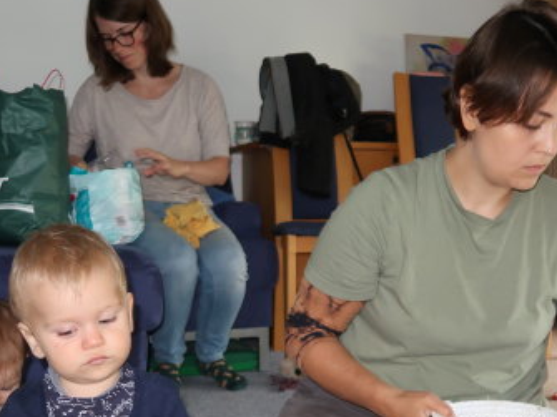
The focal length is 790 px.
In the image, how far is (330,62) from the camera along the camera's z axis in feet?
12.5

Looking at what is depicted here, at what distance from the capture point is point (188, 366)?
101 inches

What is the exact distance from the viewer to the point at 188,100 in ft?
8.47

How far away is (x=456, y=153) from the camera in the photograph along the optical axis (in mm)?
1168

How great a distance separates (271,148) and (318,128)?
0.64 feet

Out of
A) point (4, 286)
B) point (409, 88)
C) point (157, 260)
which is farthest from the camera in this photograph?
point (409, 88)

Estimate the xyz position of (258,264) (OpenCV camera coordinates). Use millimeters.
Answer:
(-66, 187, 2592)

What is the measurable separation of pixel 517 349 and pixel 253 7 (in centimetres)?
280

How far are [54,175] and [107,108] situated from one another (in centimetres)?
63

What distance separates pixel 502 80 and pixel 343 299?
370mm

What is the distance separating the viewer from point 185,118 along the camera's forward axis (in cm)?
257

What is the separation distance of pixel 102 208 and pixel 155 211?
1.14 feet

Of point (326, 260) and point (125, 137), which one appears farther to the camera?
point (125, 137)

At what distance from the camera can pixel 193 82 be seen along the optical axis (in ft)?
8.55

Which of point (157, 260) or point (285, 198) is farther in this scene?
point (285, 198)

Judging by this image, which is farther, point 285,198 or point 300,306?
point 285,198

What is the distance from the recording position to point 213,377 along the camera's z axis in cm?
244

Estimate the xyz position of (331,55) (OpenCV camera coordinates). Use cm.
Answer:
(25, -72, 383)

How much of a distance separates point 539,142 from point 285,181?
6.46 ft

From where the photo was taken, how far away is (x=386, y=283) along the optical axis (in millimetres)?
1146

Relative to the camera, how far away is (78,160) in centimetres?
232

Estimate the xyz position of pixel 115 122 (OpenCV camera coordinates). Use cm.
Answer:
(-51, -27, 252)

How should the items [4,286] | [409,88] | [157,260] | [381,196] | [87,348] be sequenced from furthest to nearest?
[409,88] > [157,260] > [4,286] > [381,196] > [87,348]
